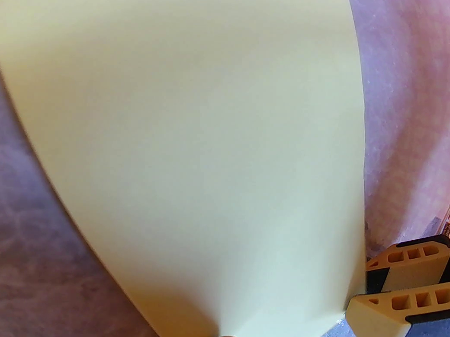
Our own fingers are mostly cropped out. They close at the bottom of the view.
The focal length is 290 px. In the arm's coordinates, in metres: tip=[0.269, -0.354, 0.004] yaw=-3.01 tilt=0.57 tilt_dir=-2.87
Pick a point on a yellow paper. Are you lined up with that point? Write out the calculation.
Yellow paper: pixel (188, 106)
Spot straight below the gripper: (192, 333)
Offset right in the picture ~ -0.005 m
Offset up in the picture ~ 0.073 m
Picture right, in the arm's axes = (cos(yaw), sin(yaw)) = (cos(-3.01), sin(-3.01)) = (-0.991, -0.131)
Picture up, in the arm's axes = (-sin(yaw), cos(yaw)) = (0.131, -0.991)
Move = offset right * picture right + offset up * picture up = -0.005 * (-0.991, -0.131) + 0.073 * (0.131, -0.991) = (0.015, -0.072) m
Goal = tip + move = (0.269, -0.354) + (0.015, -0.072) = (0.284, -0.426) m
Distance to move = sqrt(0.015**2 + (-0.072)**2) = 0.074 m
Lined up (within 0.02 m)? 0.074 >= 0.02, so no
